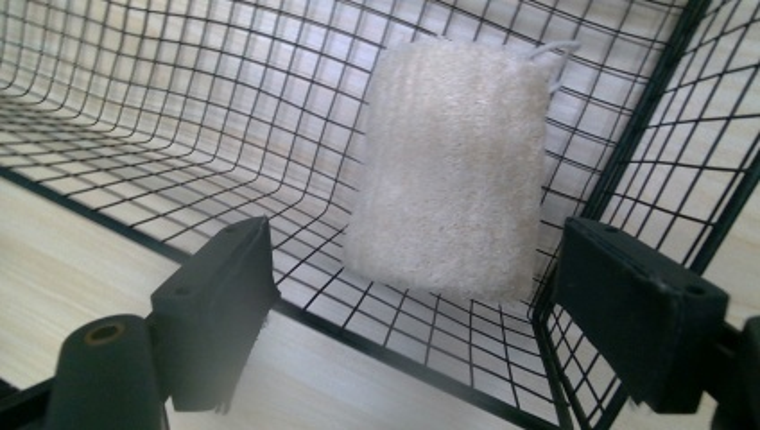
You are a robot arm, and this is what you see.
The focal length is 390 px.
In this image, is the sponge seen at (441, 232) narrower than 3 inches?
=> yes
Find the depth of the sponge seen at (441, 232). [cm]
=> Measured from the camera, the sponge seen at (441, 232) is 11.3 centimeters away.
